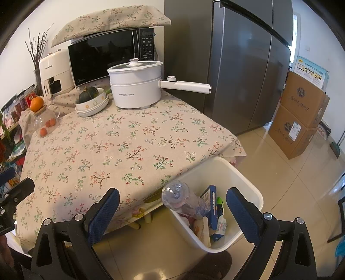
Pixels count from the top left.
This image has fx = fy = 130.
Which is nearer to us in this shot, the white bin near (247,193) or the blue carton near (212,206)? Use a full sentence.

Of the two, the white bin near (247,193) and the blue carton near (212,206), the one nearest the camera is the white bin.

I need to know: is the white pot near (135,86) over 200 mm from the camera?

Yes

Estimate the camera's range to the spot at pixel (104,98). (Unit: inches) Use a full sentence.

The camera is separated from the spot at pixel (104,98) by 19.5 in.

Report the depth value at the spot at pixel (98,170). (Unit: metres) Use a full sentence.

The spot at pixel (98,170) has a depth from the camera of 0.298 m.

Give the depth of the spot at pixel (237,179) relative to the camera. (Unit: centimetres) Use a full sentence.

The camera sees the spot at pixel (237,179) at a depth of 36.0 cm.

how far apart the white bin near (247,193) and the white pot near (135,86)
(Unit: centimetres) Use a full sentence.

Measured in 3D, the distance from the white bin near (247,193) to the white pot near (135,86) is 52.2 cm.

